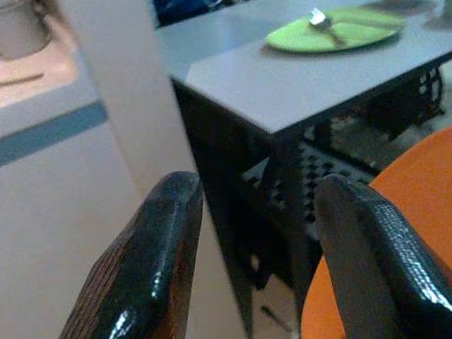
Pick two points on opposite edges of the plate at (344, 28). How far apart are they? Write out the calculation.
True size: about 23.9 cm
Opposite edges: (267, 43), (402, 18)
Size in the image = sqrt((402 - 267)^2 + (43 - 18)^2) = 137 px
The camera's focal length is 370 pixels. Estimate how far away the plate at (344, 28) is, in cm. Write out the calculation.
Depth = focal length * true size / size in the image = 370 * 23.9 / 137 = 64.5 cm
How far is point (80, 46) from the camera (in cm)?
44.3
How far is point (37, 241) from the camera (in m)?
0.53
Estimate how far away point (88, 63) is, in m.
0.46
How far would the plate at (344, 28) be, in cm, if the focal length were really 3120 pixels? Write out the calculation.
Depth = focal length * true size / size in the image = 3120 * 23.9 / 137 = 544.3 cm
